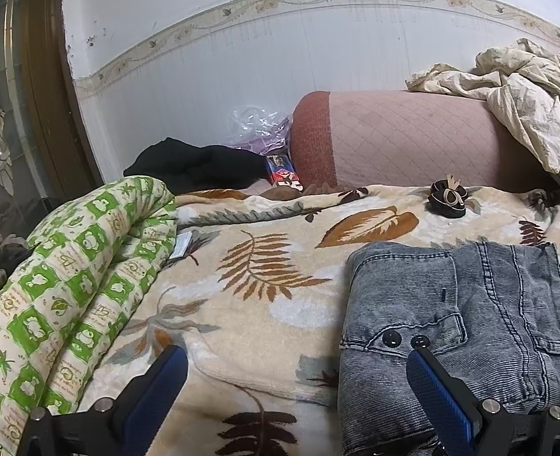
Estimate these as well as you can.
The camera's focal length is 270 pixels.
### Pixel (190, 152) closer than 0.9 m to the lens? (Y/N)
Y

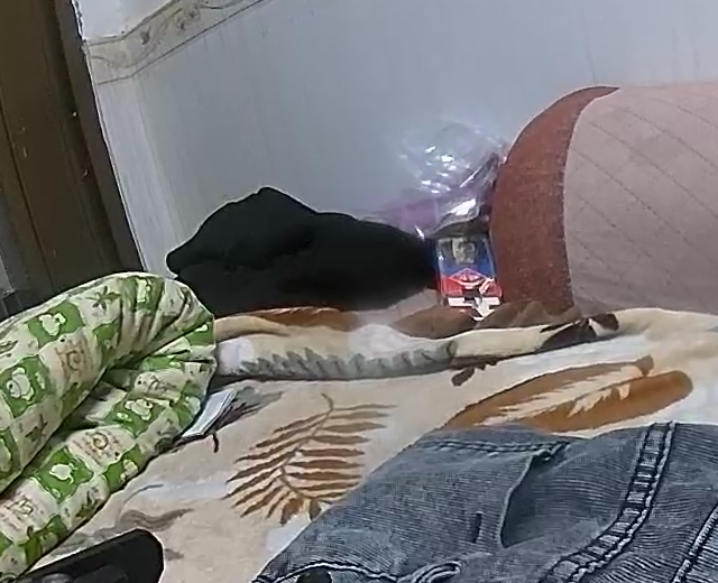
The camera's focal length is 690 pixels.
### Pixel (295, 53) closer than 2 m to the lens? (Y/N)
Y

